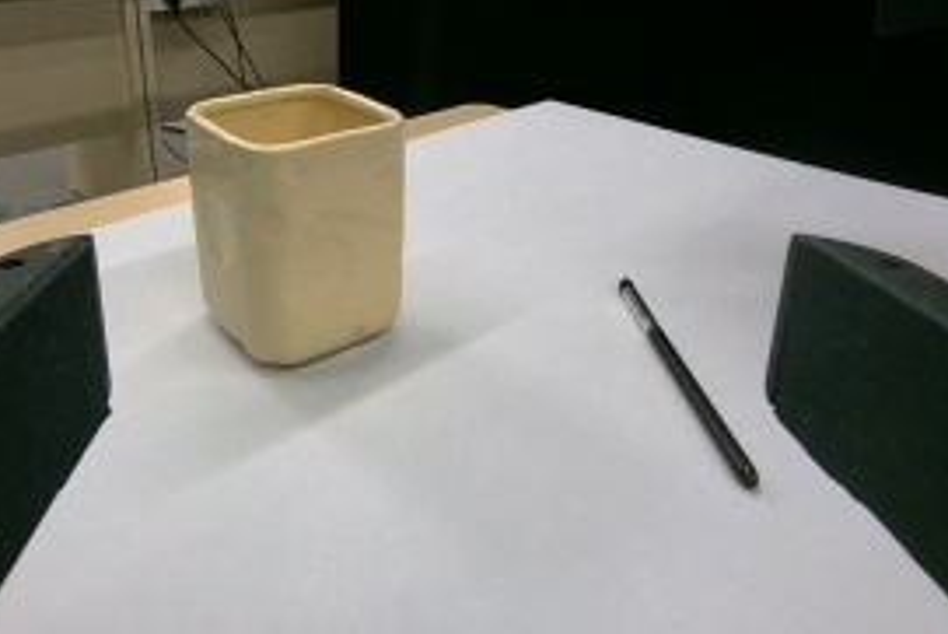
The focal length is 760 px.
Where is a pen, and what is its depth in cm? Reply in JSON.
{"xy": [662, 345], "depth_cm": 36.0}
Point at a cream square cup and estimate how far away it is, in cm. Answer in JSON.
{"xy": [278, 264], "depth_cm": 31.9}
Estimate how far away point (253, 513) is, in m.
0.27
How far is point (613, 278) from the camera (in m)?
0.43
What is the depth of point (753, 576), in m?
0.25
